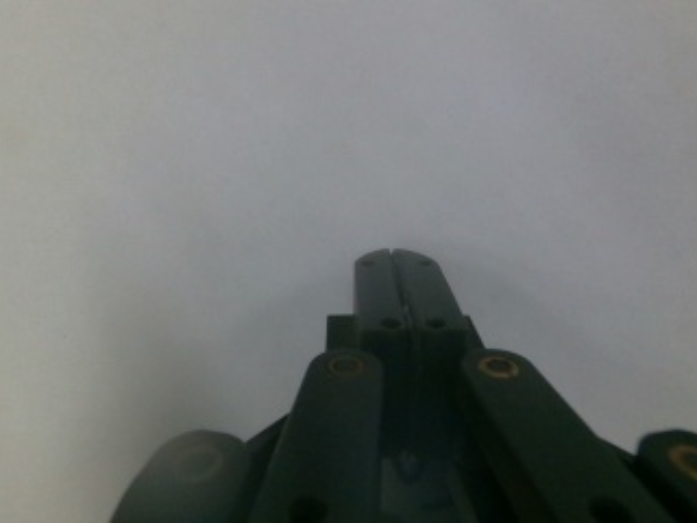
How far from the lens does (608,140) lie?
110 millimetres

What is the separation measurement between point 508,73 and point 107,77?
0.111 m

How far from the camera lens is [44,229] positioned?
130 millimetres

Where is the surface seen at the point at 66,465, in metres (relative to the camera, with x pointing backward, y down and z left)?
(-0.118, 0.051, 0.071)

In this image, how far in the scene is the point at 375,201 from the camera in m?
0.116

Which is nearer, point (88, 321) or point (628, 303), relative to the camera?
point (628, 303)

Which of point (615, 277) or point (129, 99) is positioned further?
point (129, 99)

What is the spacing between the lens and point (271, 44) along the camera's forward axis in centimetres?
12.9

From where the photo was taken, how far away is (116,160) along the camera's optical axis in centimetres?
13.0

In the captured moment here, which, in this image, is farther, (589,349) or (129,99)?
(129,99)

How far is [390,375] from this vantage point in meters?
0.076

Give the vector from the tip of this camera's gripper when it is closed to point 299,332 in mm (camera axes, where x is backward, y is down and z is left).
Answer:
(-2, 11, 21)

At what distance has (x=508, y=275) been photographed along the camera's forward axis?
0.108 metres

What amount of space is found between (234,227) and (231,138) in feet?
0.081

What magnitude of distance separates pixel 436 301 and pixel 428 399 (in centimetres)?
1.6

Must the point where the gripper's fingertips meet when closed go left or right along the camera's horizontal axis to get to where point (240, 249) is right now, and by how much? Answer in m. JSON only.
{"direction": "left", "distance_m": 0.036}

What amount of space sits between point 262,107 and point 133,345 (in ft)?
0.230

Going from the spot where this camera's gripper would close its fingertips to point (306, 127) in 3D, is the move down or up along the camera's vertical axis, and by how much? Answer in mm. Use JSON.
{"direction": "up", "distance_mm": 41}

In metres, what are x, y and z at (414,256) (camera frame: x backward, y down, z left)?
(-0.104, -0.001, -0.015)

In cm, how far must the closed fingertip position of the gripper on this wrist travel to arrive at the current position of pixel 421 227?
1.7

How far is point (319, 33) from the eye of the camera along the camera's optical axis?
0.127 metres

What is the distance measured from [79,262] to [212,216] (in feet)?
0.128

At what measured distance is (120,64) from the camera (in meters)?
0.135

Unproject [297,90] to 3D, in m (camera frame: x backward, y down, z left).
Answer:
(-0.125, -0.045, 0.014)

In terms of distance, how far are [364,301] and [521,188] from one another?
0.174 ft
